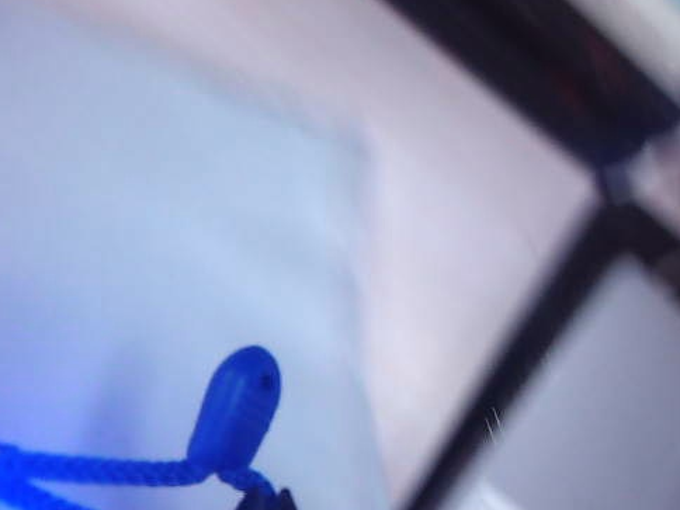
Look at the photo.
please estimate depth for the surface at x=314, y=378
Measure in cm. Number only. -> 29.6
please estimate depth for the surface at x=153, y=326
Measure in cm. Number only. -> 27.7
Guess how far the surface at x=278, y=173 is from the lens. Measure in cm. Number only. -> 29.8
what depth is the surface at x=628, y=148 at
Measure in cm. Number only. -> 31.7
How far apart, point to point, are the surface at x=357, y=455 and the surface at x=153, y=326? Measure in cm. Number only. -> 11.1
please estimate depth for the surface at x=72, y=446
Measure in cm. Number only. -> 26.4
